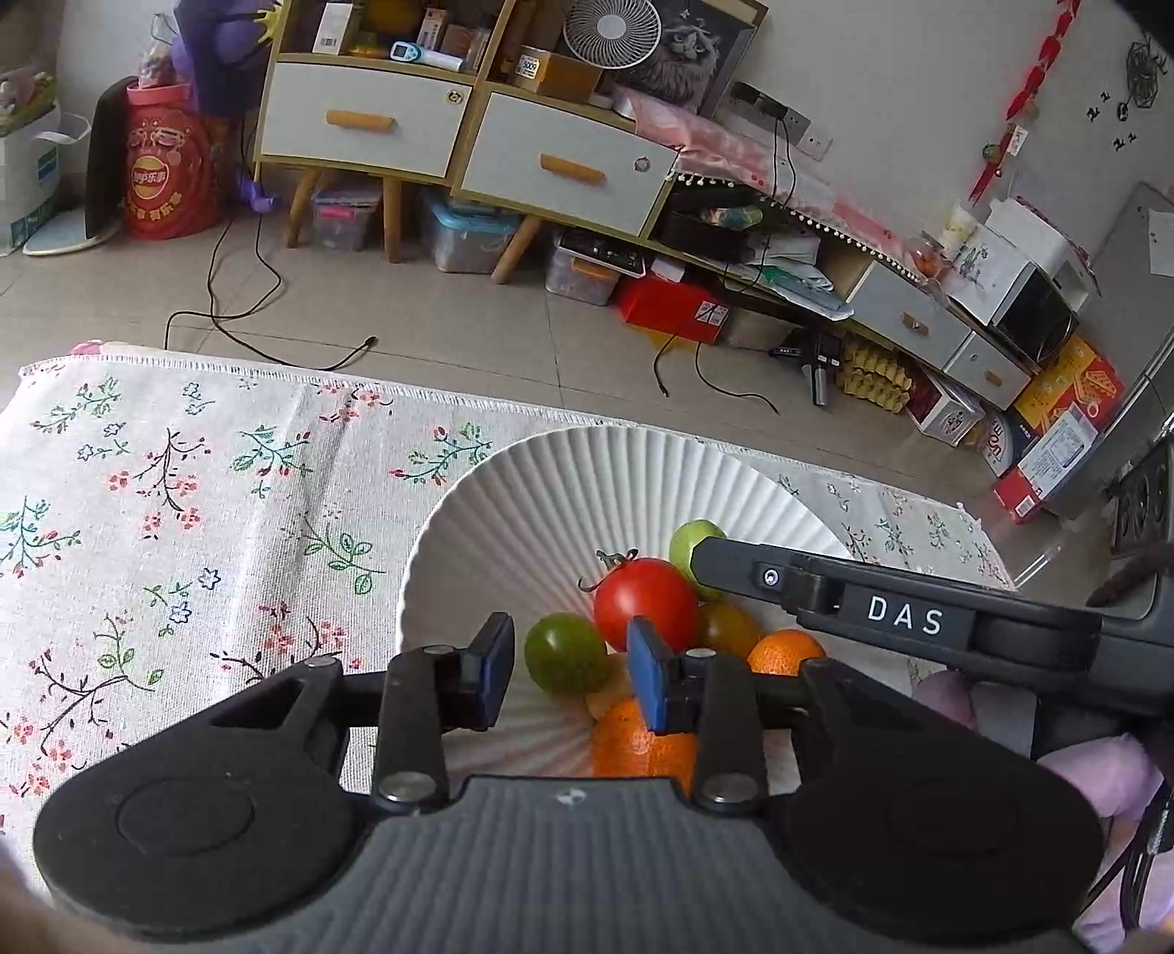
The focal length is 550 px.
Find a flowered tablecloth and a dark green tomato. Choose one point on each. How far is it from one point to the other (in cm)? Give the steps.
Flowered tablecloth: pixel (184, 529), depth: about 17.5 cm
Dark green tomato: pixel (566, 654), depth: about 16.4 cm
Gap across the image: about 15.4 cm
Depth gap = 17.5 - 16.4 = 1.1 cm
Distance = sqrt(gap across the image^2 + depth gap^2) = sqrt(15.4^2 + 1.1^2) = 15.4 cm
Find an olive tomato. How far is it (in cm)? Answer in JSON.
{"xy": [727, 628], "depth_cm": 20.0}
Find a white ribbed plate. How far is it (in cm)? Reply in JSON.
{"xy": [558, 485], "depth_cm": 21.6}
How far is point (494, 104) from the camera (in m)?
0.73
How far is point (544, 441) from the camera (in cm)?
21.7
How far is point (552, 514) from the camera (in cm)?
21.1
